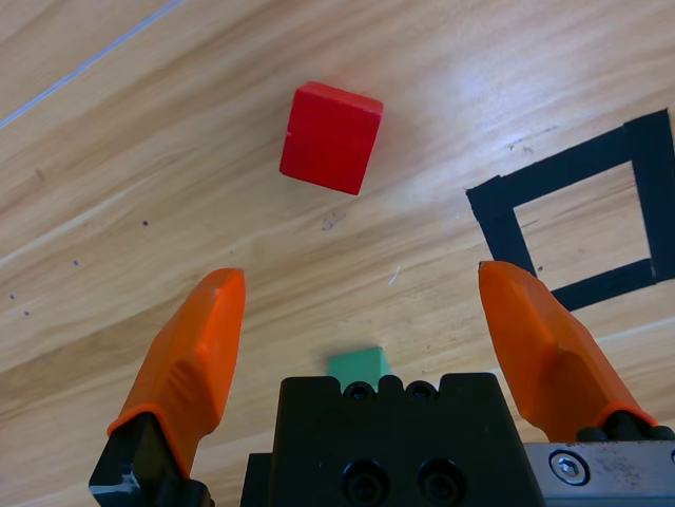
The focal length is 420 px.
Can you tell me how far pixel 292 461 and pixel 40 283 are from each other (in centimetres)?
31.4

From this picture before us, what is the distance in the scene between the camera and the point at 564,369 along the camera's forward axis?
0.094 meters

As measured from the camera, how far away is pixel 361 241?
0.255 m

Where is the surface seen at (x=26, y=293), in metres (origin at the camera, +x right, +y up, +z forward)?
(-0.231, -0.027, 0.306)

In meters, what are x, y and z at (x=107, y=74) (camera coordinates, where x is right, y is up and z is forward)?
(-0.127, 0.101, 0.227)

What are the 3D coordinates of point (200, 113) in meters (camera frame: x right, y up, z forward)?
(-0.076, 0.080, 0.231)

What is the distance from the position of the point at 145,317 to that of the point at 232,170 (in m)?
0.137

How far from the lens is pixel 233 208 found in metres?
0.255

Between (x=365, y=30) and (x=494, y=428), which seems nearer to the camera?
(x=494, y=428)

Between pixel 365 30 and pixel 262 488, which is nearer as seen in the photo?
pixel 262 488

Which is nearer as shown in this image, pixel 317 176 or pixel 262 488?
pixel 262 488

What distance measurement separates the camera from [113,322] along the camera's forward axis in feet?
1.014

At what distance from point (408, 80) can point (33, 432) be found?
0.443 m

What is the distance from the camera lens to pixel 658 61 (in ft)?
0.638

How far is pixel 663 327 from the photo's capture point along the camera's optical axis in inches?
10.21

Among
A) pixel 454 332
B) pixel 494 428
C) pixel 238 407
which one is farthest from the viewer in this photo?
pixel 238 407

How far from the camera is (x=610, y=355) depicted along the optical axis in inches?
10.74

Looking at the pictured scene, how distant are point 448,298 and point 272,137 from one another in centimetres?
14.7

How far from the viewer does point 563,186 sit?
0.741 ft

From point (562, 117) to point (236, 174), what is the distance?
0.179m

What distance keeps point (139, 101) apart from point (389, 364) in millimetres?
231

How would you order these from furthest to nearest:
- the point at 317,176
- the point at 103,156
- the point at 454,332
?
the point at 454,332
the point at 103,156
the point at 317,176

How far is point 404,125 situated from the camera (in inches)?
8.71
